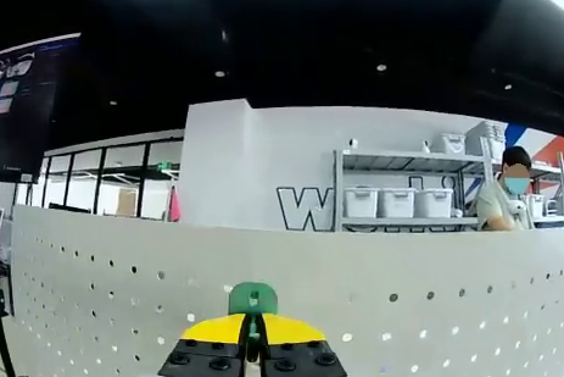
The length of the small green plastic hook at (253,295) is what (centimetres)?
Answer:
About 2.4 cm.
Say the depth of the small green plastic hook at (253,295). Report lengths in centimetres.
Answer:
About 12.5 cm.
